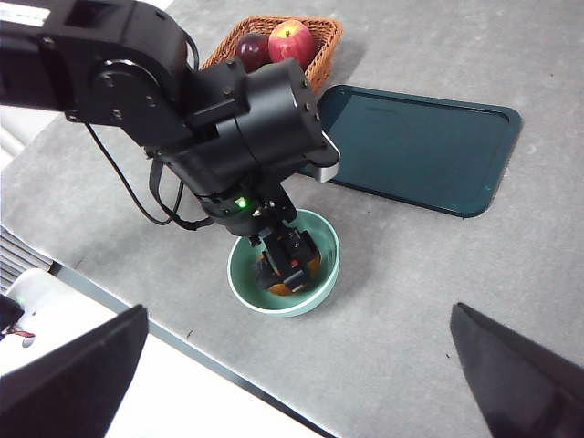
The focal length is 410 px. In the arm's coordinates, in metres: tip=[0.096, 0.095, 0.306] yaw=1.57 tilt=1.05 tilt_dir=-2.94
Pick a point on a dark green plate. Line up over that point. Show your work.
Dark green plate: pixel (416, 146)
Where the gripper would land: below the image
Error right in the image ~ 0.061 m
Error up in the image ~ 0.332 m
Image right, in the arm's axes = (cos(yaw), sin(yaw)) = (cos(1.57), sin(1.57)) = (0.001, 1.000)
Image up, in the arm's axes = (-sin(yaw), cos(yaw)) = (-1.000, 0.001)
Move = error right * image right + error up * image up = 0.061 * (0.001, 1.000) + 0.332 * (-1.000, 0.001) = (-0.332, 0.061) m
New position = tip + move = (0.096, 0.095) + (-0.332, 0.061) = (-0.236, 0.156) m
Length of the move = sqrt((-0.332)**2 + 0.061**2) = 0.338 m
Lined up already (within 0.02 m)? 0.338 >= 0.02, so no
